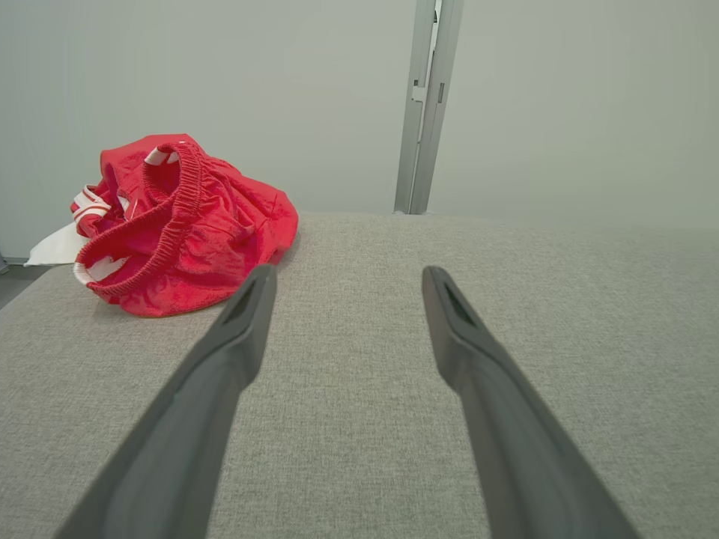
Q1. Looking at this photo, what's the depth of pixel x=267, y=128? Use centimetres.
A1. 70.2

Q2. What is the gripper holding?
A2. The gripper isn't holding anything.

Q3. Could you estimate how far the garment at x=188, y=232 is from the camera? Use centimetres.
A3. 28.0

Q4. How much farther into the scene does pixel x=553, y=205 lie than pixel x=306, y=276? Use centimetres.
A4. 47.3

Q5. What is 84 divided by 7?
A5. 12

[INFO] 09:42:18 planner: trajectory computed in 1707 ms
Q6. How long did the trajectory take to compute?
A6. 1707 ms

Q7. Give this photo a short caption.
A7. Crumpled red garment on a grey surface

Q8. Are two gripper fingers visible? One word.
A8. Yes

